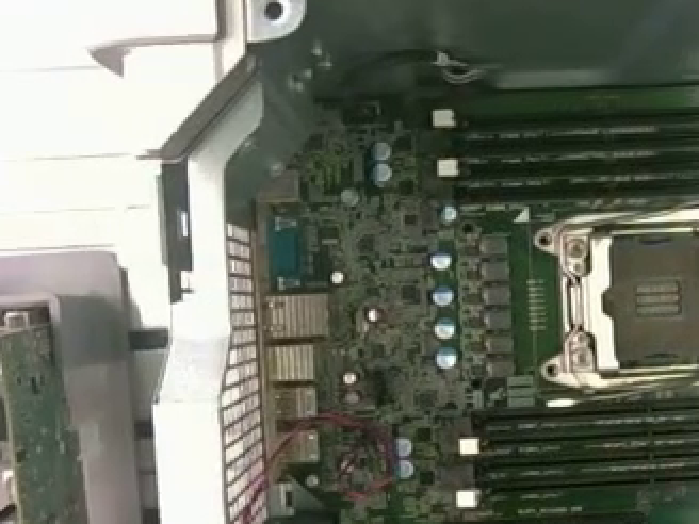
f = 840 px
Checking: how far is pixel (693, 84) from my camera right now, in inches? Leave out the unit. 13.7
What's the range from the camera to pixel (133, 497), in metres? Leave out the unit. 0.384
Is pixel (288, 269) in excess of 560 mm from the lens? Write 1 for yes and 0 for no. 0
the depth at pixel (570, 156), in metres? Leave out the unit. 0.352
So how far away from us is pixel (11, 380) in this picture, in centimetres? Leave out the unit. 31.2
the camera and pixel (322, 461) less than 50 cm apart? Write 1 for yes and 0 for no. 1
